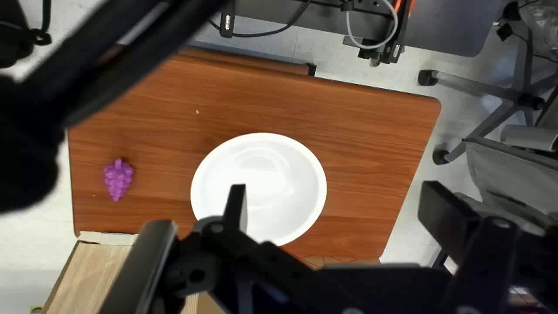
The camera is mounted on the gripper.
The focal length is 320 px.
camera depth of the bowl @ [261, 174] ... 53.9 cm
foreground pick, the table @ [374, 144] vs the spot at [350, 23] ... The spot at [350, 23]
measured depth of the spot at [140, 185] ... 53.0 cm
